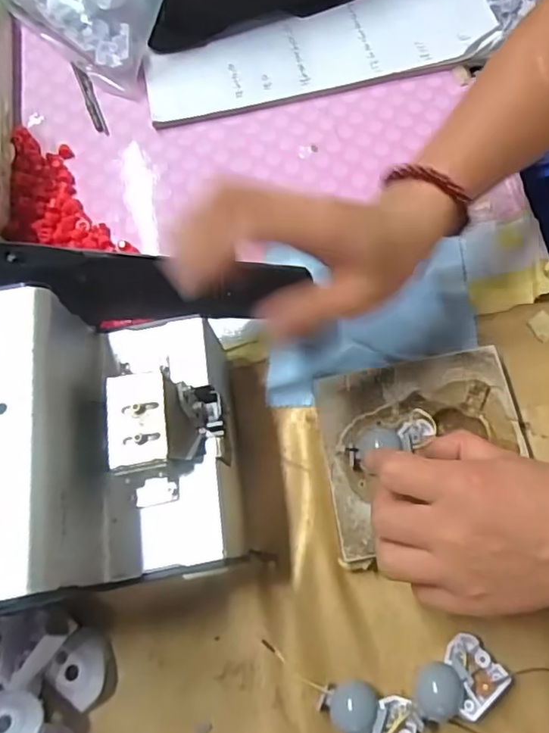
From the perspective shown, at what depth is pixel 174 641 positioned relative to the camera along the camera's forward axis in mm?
370

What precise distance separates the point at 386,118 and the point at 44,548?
1.225ft

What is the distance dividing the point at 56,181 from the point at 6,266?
0.194 meters

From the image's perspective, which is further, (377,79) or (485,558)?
(377,79)

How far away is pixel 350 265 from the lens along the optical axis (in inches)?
10.79

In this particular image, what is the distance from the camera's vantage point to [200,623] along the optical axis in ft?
1.213

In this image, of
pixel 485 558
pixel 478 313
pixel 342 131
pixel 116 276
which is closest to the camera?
pixel 485 558

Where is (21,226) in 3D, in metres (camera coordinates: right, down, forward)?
(-0.180, -0.104, 0.453)

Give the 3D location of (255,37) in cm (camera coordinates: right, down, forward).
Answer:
(-1.6, -28.2, 48.7)

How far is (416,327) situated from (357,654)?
191 millimetres

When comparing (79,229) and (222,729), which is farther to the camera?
(79,229)

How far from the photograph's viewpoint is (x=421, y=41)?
46.3cm

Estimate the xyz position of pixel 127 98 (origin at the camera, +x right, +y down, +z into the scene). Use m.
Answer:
(-0.121, -0.225, 0.494)

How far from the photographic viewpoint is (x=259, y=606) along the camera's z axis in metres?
0.365

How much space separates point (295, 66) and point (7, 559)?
0.406 meters

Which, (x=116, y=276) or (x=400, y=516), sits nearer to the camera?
(x=400, y=516)

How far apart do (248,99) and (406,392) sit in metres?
0.277

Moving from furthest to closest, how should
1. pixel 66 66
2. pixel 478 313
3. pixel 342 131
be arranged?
pixel 66 66 → pixel 342 131 → pixel 478 313

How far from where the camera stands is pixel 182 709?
1.187 feet

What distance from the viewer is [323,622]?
354 mm

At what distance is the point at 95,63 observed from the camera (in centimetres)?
49.9

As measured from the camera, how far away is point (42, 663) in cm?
35.7

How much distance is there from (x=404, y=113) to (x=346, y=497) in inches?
11.70
